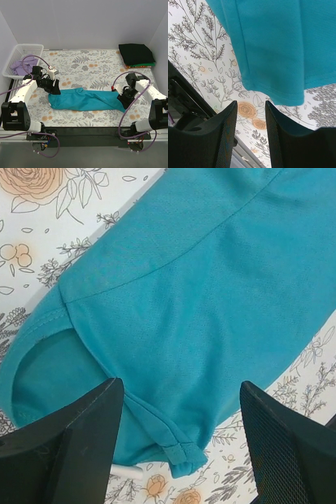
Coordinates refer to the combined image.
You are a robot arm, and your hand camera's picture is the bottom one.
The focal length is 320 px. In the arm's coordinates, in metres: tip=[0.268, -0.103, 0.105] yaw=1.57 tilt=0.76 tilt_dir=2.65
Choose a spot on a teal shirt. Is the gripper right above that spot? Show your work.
Teal shirt: at (204, 280)
Spot straight below the gripper: (137, 353)
Gap right in the image ~ 0.050 m
Gap up in the image ~ 0.048 m
Image right, in the arm's axes = (cos(yaw), sin(yaw)) = (cos(1.57), sin(1.57)) = (0.001, 1.000)
Image up, in the arm's axes = (-sin(yaw), cos(yaw)) = (-1.000, 0.001)
Move = gap right * image right + gap up * image up = 0.050 * (0.001, 1.000) + 0.048 * (-1.000, 0.001) = (-0.048, 0.050) m
New position = tip + move = (0.268, -0.103) + (-0.048, 0.050) = (0.220, -0.053) m
Distance to move = sqrt((-0.048)**2 + 0.050**2) = 0.069 m
Lined up (within 0.02 m)? 0.069 >= 0.02, so no
